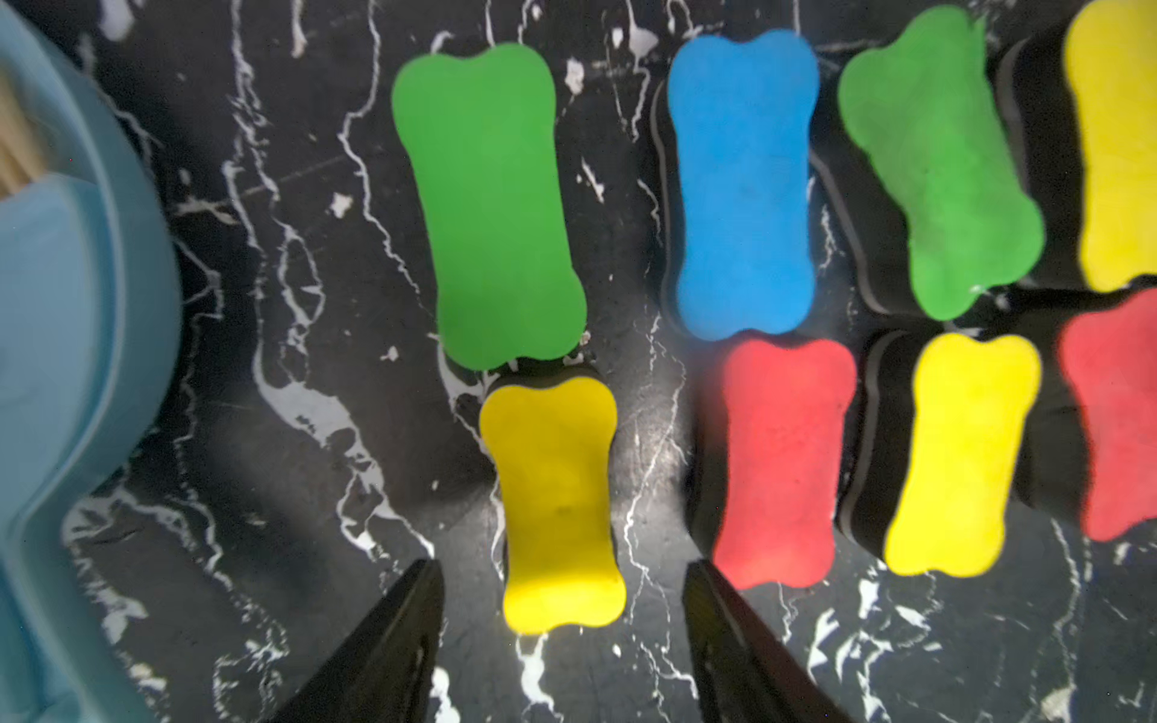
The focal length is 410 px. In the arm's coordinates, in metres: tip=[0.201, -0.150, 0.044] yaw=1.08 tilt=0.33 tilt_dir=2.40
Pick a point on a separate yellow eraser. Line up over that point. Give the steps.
Separate yellow eraser: pixel (548, 428)
Going straight down, the gripper lands at: (561, 533)
Error right in the image ≈ -0.004 m
Error up in the image ≈ 0.029 m
Image right, in the arm's axes = (cos(yaw), sin(yaw)) = (cos(1.08), sin(1.08)) = (0.471, 0.882)
Image up, in the arm's axes = (-sin(yaw), cos(yaw)) = (-0.882, 0.471)
Move = error right * image right + error up * image up = -0.004 * (0.471, 0.882) + 0.029 * (-0.882, 0.471) = (-0.027, 0.010) m
Goal = tip + move = (0.201, -0.150) + (-0.027, 0.010) = (0.174, -0.140) m
Distance to move = sqrt((-0.027)^2 + 0.010^2) = 0.029 m
Lined up to begin with (within 0.02 m)? 0.029 >= 0.02, so no
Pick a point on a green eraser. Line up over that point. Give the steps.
Green eraser: pixel (472, 106)
Going straight down, the gripper lands at: (561, 533)
Error right in the image ≈ -0.022 m
Error up in the image ≈ 0.104 m
Image right, in the arm's axes = (cos(yaw), sin(yaw)) = (cos(1.08), sin(1.08)) = (0.471, 0.882)
Image up, in the arm's axes = (-sin(yaw), cos(yaw)) = (-0.882, 0.471)
Move = error right * image right + error up * image up = -0.022 * (0.471, 0.882) + 0.104 * (-0.882, 0.471) = (-0.102, 0.030) m
Goal = tip + move = (0.201, -0.150) + (-0.102, 0.030) = (0.099, -0.120) m
Distance to move = sqrt((-0.102)^2 + 0.030^2) = 0.106 m
Lined up to begin with (within 0.02 m)? 0.106 >= 0.02, so no
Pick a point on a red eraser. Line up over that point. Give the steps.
Red eraser: pixel (789, 390)
Going straight down, the gripper lands at: (561, 533)
Error right in the image ≈ 0.064 m
Error up in the image ≈ 0.038 m
Image right, in the arm's axes = (cos(yaw), sin(yaw)) = (cos(1.08), sin(1.08)) = (0.471, 0.882)
Image up, in the arm's axes = (-sin(yaw), cos(yaw)) = (-0.882, 0.471)
Move = error right * image right + error up * image up = 0.064 * (0.471, 0.882) + 0.038 * (-0.882, 0.471) = (-0.003, 0.074) m
Goal = tip + move = (0.201, -0.150) + (-0.003, 0.074) = (0.198, -0.076) m
Distance to move = sqrt((-0.003)^2 + 0.074^2) = 0.074 m
Lined up to begin with (within 0.02 m)? 0.074 >= 0.02, so no
